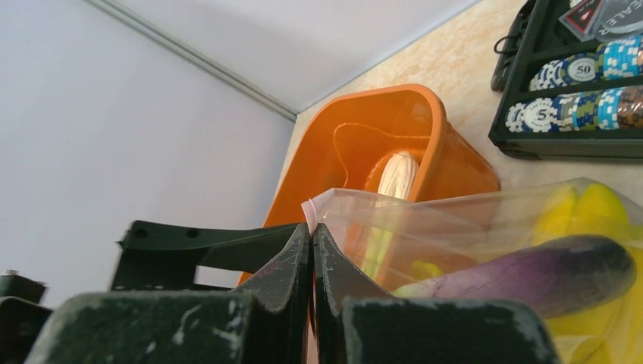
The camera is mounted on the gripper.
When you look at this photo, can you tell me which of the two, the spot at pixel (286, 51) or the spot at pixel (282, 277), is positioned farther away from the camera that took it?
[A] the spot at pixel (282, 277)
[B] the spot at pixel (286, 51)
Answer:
[B]
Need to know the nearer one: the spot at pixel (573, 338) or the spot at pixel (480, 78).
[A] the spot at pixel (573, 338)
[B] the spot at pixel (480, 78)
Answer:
[A]
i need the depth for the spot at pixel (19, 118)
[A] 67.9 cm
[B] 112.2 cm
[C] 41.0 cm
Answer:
[A]
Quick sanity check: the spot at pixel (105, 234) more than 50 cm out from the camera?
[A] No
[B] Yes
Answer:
[B]
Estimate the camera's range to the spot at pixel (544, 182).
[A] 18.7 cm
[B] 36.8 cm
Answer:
[B]
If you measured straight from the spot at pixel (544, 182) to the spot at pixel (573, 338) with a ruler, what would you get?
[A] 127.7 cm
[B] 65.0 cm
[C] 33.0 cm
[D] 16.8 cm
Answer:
[D]
